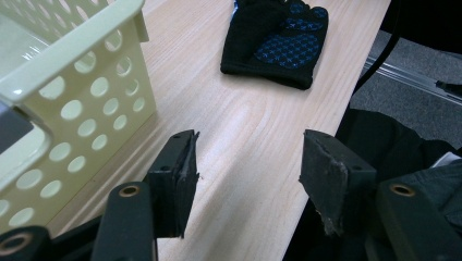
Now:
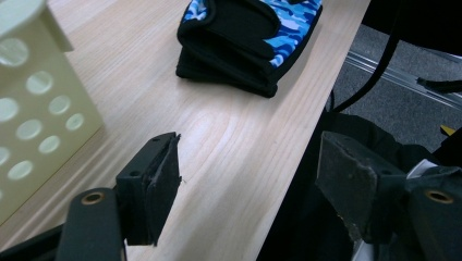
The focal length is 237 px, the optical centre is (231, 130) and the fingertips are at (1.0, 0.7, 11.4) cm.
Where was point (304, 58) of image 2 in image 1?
[330, 53]
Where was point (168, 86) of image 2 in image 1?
[210, 77]
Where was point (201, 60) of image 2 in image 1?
[241, 56]
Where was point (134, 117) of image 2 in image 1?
[182, 104]
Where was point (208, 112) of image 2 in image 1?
[247, 100]
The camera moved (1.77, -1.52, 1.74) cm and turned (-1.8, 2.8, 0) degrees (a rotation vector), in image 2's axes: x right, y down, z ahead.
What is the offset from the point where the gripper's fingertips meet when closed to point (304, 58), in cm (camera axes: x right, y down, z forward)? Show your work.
Same point in image 1: (330, 53)
Lens distortion: small
Without the rotation = (330, 53) rotated by (1.8, -2.8, 0) degrees = (318, 46)
Disparity in x = 318 − 304 = 14 px
Pixels from centre = 318 − 231 = 87 px
Depth = (focal length × move right − pixels from centre × move ahead) ÷ disparity = (237 × 1.77 − 87 × 1.74) ÷ 14 = (419.49 − 151.38) ÷ 14 = 268.11 ÷ 14 = 19.2 cm
Right of the camera = (x − centre x) × depth ÷ focal length = (304 − 231) × 19.2 ÷ 237 = 5.9 cm
Down from the camera = (y − centre y) × depth ÷ focal length = (58 − 130) × 19.2 ÷ 237 = -5.8 cm
Offset = (right, down, depth) − fingertips = (5.9, -5.8, 19.2) − (1.0, 0.7, 11.4) = (4.9, -6.5, 7.8) cm
Between the fingers? no
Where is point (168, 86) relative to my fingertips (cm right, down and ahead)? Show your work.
Same point in image 1: (210, 77)
Lens distortion: small
Without the rotation = (210, 77) rotated by (1.8, -2.8, 0) degrees = (198, 69)
Disparity in x = 198 − 168 = 30 px
Pixels from centre = 198 − 231 = -33 px
Depth = (focal length × move right − pixels from centre × move ahead) ÷ disparity = (237 × 1.77 − (-33) × 1.74) ÷ 30 = (419.49 − (-57.42)) ÷ 30 = 476.91 ÷ 30 = 15.9 cm
Right of the camera = (x − centre x) × depth ÷ focal length = (168 − 231) × 15.9 ÷ 237 = -4.2 cm
Down from the camera = (y − centre y) × depth ÷ focal length = (86 − 130) × 15.9 ÷ 237 = -3.0 cm
Offset = (right, down, depth) − fingertips = (-4.2, -3.0, 15.9) − (1.0, 0.7, 11.4) = (-5.2, -3.7, 4.5) cm
Between the fingers? no
